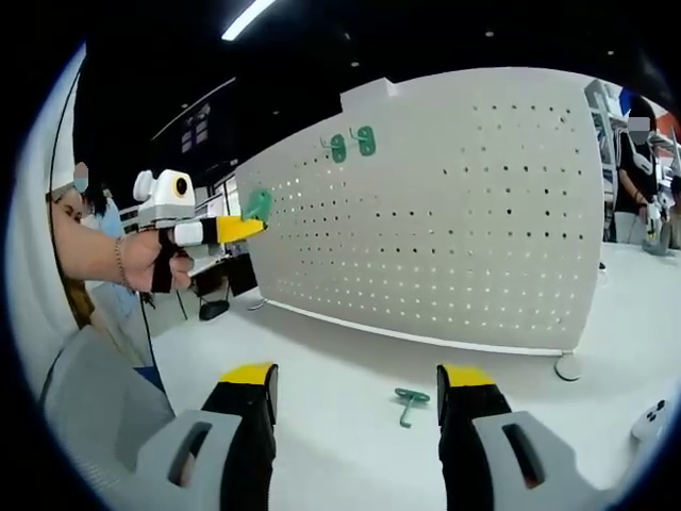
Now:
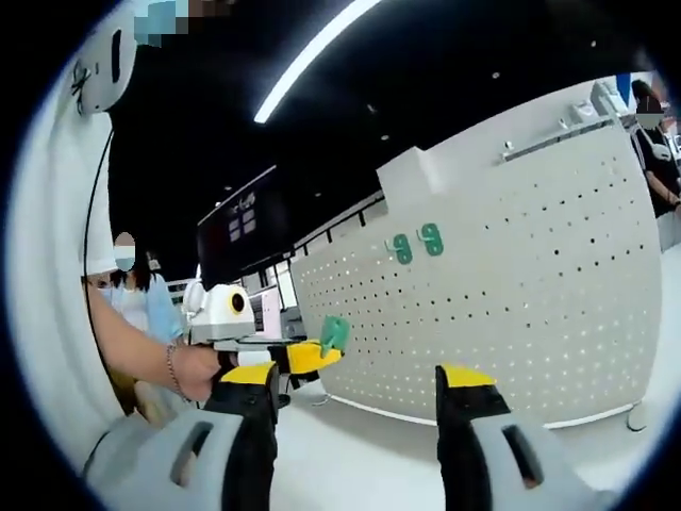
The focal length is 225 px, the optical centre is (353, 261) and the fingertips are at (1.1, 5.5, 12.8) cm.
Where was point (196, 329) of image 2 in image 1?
[142, 215]
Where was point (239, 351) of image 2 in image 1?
[176, 225]
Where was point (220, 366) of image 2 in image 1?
[161, 246]
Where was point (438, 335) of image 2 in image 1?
[370, 234]
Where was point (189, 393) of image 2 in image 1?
[134, 280]
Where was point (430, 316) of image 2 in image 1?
[361, 214]
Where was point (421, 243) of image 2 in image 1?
[355, 142]
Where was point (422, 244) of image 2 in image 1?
[356, 144]
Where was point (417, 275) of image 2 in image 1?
[349, 173]
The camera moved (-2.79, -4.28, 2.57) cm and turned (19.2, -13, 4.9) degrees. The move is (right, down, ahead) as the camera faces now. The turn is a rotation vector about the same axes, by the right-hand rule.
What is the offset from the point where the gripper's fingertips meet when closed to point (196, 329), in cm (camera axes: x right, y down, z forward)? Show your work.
Match in image 1: (142, 215)
Lens distortion: too large to triangulate
Depth: about 19.8 cm
Right of the camera: about -17.5 cm
Down from the camera: about 7.6 cm
Offset = (right, down, depth) - fingertips = (-17.5, 7.6, 19.8) - (1.1, 5.5, 12.8) = (-18.6, 2.1, 7.0) cm
If I closed now, would that point be between the fingertips? no
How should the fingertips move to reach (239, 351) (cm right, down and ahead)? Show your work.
Match in image 1: (176, 225)
Lens distortion: too large to triangulate
Depth: about 18.1 cm
Right of the camera: about -10.7 cm
Down from the camera: about 8.6 cm
Offset = (right, down, depth) - fingertips = (-10.7, 8.6, 18.1) - (1.1, 5.5, 12.8) = (-11.8, 3.1, 5.3) cm
If I closed now, would that point be between the fingertips? no
